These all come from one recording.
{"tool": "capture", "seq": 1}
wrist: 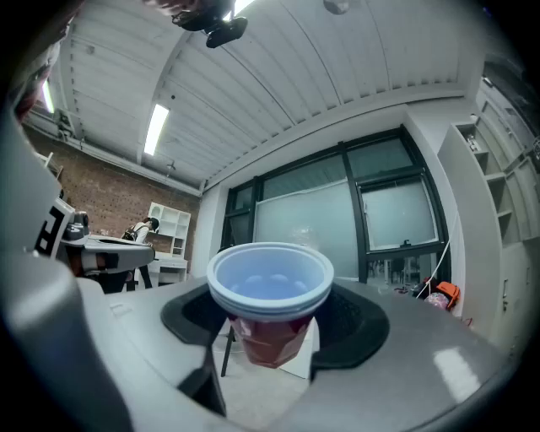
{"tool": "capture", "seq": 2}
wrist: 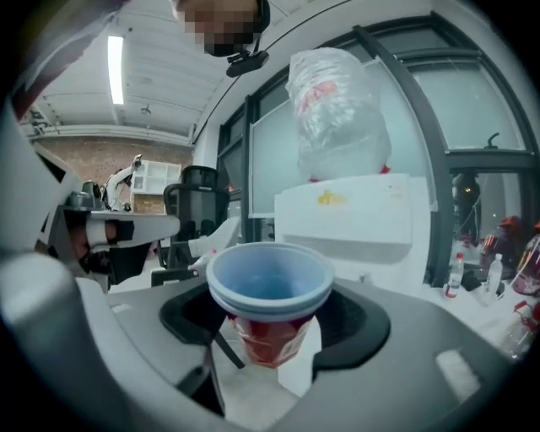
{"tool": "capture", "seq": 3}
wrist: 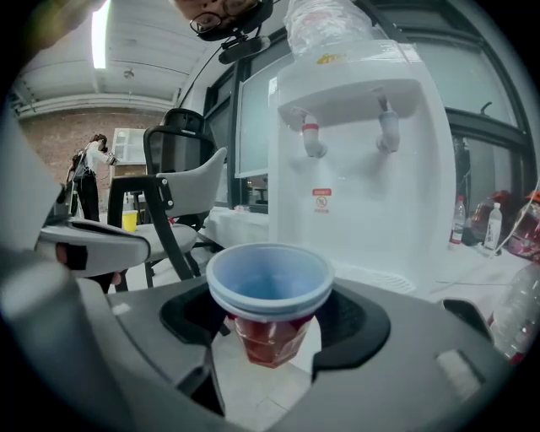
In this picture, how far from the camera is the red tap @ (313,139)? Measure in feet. 0.5 feet
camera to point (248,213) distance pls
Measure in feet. 3.8 feet
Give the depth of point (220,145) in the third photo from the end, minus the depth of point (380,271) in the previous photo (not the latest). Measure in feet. 6.1 feet
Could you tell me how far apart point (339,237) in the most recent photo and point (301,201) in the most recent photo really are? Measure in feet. 0.3 feet
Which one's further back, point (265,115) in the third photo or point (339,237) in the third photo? point (265,115) in the third photo
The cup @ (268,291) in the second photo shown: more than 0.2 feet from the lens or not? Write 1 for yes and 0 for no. 1
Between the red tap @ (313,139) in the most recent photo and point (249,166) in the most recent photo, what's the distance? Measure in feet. 3.9 feet
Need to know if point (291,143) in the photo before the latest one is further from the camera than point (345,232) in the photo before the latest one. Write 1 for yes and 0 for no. 1
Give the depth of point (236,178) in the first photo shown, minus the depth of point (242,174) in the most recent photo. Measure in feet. 4.3 feet
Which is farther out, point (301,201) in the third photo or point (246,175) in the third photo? point (246,175) in the third photo
